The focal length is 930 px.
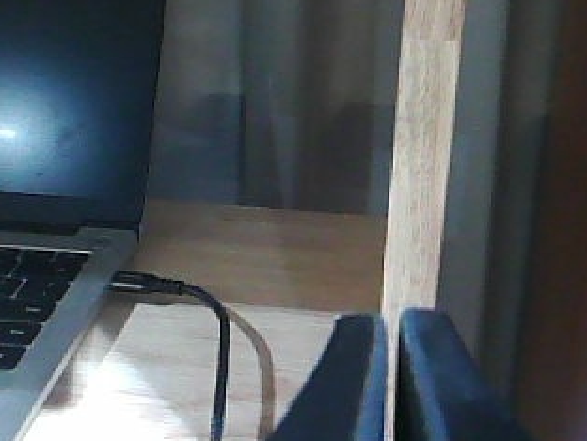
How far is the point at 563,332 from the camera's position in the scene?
0.704 m

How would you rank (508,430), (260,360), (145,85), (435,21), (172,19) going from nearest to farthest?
(508,430)
(435,21)
(260,360)
(145,85)
(172,19)

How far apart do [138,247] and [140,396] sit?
14.5 cm

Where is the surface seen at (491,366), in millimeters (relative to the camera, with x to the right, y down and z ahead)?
(165, 121, 772)

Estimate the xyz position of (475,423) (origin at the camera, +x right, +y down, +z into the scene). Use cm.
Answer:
(1.7, 1.9, 8.9)

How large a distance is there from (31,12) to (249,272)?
0.203 metres

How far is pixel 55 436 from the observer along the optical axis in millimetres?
415

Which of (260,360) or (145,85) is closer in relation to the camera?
(260,360)

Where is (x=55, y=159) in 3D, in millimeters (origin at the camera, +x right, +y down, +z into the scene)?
(-139, -37, 568)

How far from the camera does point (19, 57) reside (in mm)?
568

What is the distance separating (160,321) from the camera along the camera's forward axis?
1.641 ft

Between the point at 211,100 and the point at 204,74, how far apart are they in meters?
0.021

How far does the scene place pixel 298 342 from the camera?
0.487 m

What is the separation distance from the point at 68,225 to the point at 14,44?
113 millimetres

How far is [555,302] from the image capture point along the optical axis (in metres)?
0.719

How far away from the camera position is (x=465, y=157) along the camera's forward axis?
2.379 feet

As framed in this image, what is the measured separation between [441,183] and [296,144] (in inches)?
17.65

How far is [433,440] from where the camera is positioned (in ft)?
0.285

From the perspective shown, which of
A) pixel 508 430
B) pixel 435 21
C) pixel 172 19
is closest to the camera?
pixel 508 430

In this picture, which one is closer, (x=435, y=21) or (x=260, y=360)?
(x=435, y=21)

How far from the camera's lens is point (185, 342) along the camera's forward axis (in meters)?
0.484

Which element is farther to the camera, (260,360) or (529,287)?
(529,287)
